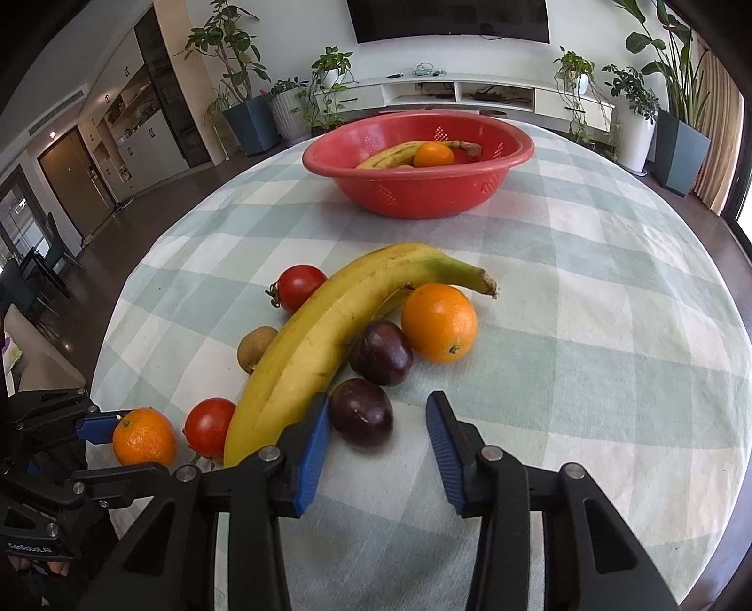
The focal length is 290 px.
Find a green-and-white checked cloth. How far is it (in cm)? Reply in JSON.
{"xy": [609, 357], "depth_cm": 11.9}
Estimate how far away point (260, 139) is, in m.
1.924
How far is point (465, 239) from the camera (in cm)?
19.0
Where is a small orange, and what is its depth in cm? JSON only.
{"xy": [440, 319], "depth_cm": 12.1}
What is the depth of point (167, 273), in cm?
24.8
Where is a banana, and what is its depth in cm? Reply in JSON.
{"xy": [304, 357], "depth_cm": 11.8}
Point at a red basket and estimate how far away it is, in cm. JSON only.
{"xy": [450, 189], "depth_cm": 16.9}
